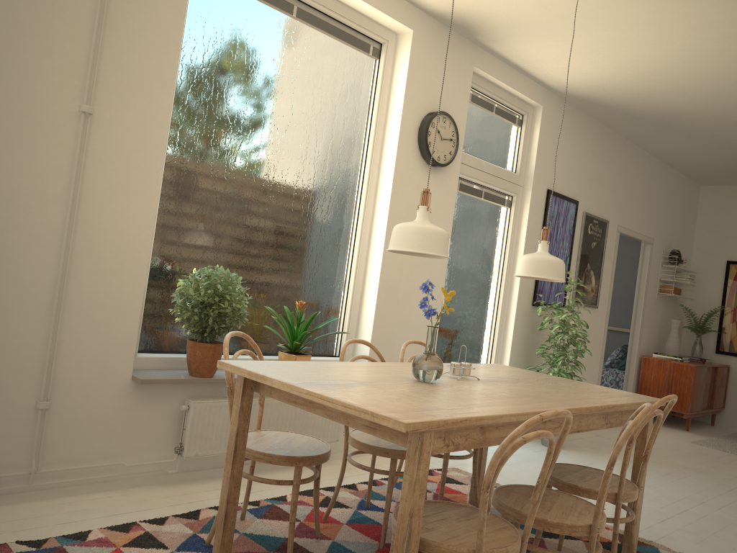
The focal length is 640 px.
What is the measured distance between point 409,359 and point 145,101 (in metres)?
1.80

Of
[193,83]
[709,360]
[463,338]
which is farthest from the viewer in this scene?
[709,360]

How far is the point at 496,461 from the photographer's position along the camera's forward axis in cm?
165

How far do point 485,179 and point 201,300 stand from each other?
2.68 metres

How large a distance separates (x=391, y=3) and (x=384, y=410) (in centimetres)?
300

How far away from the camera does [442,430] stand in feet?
5.80

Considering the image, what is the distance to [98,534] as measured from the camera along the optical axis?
8.00 feet

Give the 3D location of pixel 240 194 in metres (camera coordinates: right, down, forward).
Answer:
(-0.70, -0.42, 3.49)

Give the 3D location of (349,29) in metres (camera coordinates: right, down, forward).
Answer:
(-0.12, -1.50, 3.95)

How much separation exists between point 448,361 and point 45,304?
2.97 metres

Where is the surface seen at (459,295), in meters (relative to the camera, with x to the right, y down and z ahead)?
(0.70, 0.18, 4.87)

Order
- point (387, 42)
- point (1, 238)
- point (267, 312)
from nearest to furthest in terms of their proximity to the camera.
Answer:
point (1, 238) < point (267, 312) < point (387, 42)

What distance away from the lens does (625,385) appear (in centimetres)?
711

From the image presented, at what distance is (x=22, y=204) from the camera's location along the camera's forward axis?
2569 millimetres

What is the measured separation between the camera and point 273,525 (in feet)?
9.03

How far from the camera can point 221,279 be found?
125 inches

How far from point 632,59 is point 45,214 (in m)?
3.87

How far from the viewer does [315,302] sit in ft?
12.9

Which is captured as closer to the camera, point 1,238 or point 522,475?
point 1,238

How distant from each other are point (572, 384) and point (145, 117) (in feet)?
7.62

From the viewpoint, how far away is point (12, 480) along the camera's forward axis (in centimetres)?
263

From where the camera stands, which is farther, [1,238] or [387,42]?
[387,42]

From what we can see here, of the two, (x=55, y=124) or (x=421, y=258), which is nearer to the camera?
(x=55, y=124)
